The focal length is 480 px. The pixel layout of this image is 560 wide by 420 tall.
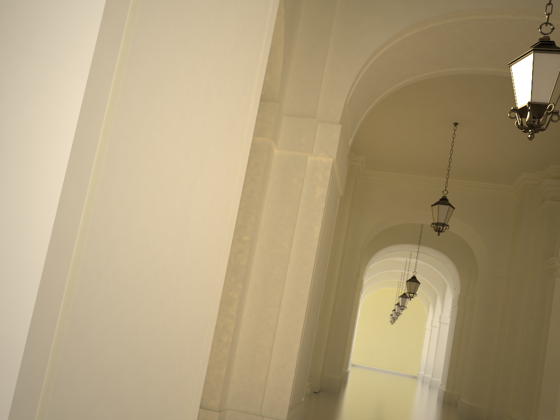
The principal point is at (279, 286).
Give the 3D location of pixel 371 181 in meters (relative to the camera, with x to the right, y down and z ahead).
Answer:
(2.74, -3.13, 14.32)

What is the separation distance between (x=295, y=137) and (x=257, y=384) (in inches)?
117

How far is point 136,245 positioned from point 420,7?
5747mm

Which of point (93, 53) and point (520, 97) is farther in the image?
point (520, 97)

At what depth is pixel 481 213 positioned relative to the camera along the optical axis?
13599 mm

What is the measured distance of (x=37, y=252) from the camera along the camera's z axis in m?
1.22

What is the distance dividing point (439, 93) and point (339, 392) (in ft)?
27.8

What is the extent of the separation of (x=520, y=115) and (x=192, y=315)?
3383mm

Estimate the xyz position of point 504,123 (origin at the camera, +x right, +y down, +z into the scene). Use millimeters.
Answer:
(4754, -3442, 10143)

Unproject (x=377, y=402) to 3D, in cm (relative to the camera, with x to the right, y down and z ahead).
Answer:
(269, 321, 1320)

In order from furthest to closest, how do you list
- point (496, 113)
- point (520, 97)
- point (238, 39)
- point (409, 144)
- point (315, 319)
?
point (409, 144)
point (496, 113)
point (315, 319)
point (520, 97)
point (238, 39)

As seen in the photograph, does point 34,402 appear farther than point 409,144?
No

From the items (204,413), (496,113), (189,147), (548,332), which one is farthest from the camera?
(548,332)

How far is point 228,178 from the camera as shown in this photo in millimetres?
2395

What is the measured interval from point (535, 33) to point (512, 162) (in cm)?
652

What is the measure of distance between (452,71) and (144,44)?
667 centimetres

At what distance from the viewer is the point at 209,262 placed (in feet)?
7.65

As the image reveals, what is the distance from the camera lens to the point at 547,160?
11458 millimetres

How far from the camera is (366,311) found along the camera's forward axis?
4015cm

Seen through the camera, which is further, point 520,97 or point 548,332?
point 548,332

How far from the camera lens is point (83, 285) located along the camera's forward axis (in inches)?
54.4

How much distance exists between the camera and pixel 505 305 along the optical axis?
12.8 m

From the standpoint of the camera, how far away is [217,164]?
7.32ft
